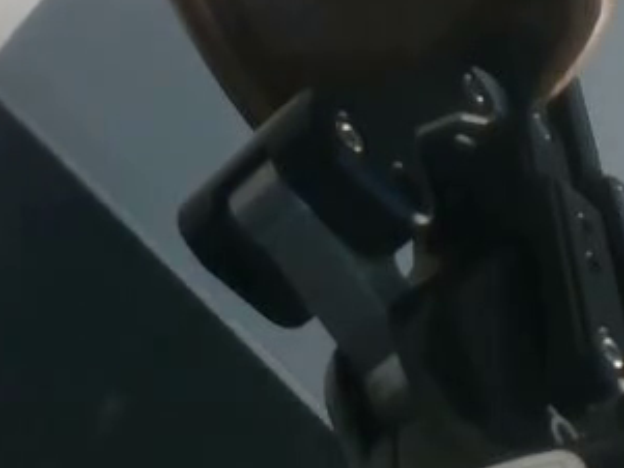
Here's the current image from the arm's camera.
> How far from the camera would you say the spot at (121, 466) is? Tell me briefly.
Roughly 1.47 m from the viewpoint.
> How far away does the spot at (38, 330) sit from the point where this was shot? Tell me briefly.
1.49 m or so.
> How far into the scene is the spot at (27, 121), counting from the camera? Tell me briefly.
The camera is 1.57 m from the spot at (27, 121).
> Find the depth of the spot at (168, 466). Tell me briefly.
That's 1.49 m.
